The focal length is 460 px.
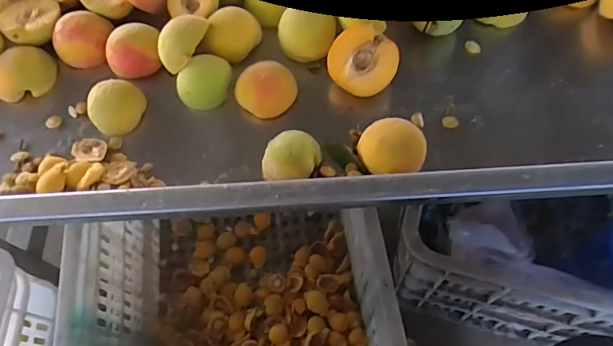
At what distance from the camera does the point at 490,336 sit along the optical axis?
74.5 cm

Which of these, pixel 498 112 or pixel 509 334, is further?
pixel 509 334

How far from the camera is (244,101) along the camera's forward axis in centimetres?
43.0

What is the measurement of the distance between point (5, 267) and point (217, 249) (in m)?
0.329

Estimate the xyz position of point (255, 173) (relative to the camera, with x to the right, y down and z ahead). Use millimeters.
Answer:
(-46, 0, 414)

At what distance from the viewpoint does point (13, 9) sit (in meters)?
0.481

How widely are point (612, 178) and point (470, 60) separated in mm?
174

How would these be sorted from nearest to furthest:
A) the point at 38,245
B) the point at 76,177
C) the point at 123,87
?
the point at 76,177
the point at 123,87
the point at 38,245

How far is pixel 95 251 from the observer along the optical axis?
1.879 ft

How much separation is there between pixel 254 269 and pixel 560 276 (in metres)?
0.452

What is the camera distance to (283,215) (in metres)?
0.809

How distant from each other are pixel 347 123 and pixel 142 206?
0.657ft

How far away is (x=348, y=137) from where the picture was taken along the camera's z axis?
0.429 metres

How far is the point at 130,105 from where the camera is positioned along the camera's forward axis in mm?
436

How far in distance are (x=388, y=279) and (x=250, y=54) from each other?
276 millimetres

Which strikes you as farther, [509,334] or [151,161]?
[509,334]

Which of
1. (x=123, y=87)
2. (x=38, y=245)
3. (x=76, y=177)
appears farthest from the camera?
(x=38, y=245)

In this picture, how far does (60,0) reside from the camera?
1.607ft

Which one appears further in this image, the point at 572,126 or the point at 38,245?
the point at 38,245

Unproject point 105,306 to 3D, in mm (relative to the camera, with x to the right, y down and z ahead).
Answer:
(-255, 169, 582)

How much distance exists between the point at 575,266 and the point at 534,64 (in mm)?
318

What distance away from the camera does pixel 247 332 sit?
0.699m

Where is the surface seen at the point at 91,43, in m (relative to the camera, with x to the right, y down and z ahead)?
(-0.216, -0.130, 0.462)
